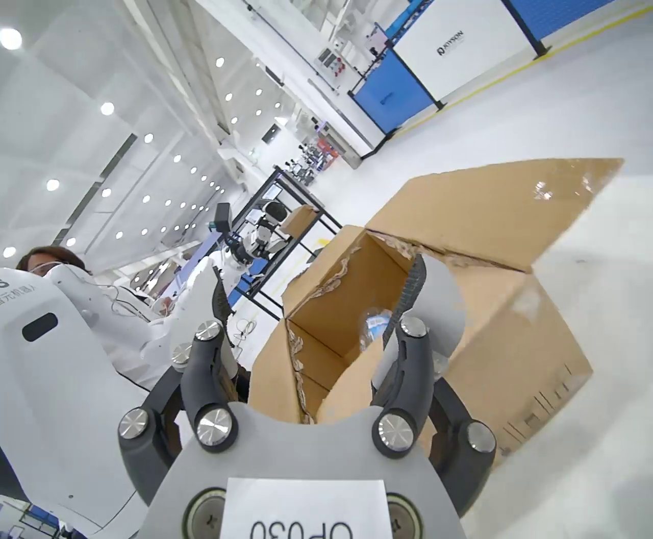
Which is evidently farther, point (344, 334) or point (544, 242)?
point (344, 334)

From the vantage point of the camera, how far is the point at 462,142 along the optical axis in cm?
219.5

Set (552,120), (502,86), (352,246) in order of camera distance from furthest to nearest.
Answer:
(502,86), (552,120), (352,246)

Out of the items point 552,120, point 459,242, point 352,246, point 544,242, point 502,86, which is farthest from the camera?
point 502,86

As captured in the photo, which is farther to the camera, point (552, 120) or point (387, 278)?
point (552, 120)

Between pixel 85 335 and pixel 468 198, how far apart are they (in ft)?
1.980

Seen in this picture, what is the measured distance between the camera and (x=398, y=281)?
19.31 inches

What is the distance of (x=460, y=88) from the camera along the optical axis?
121.28 inches

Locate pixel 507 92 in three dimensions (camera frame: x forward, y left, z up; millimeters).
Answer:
(2015, -1758, 1535)

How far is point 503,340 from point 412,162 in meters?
3.216

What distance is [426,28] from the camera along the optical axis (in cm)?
255.1

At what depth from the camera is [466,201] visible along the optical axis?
26.0 cm

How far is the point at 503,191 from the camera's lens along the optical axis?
22.1cm

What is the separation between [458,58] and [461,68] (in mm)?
131

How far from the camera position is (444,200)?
296 millimetres

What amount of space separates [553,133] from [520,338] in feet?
6.258

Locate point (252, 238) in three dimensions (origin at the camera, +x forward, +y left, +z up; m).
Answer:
(0.580, 0.148, 0.054)

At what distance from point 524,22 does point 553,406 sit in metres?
3.309

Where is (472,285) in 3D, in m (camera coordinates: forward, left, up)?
(0.198, -0.132, -0.019)

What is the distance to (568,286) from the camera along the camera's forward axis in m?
0.266

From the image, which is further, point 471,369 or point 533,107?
point 533,107

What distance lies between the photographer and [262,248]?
0.562 metres

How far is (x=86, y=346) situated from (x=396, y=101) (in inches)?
186.70
